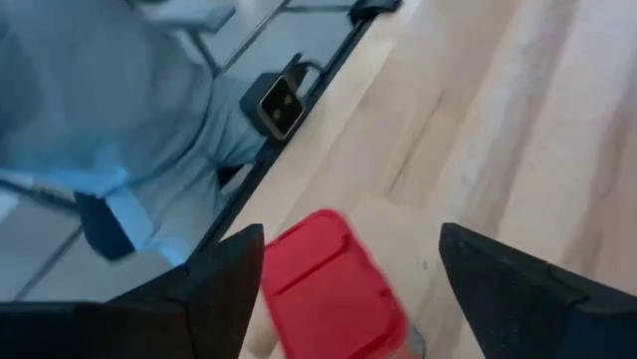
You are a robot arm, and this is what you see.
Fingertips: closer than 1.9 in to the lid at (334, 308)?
yes
